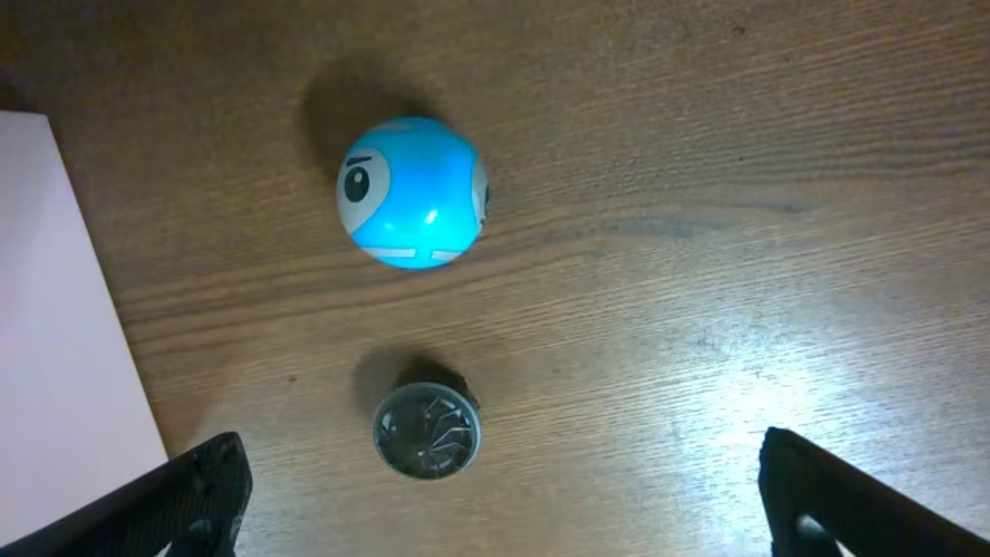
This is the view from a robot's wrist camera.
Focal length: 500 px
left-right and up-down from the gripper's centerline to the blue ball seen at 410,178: Left 2.9 centimeters / up 2.9 centimeters.
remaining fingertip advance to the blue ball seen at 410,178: 10.4 centimeters.
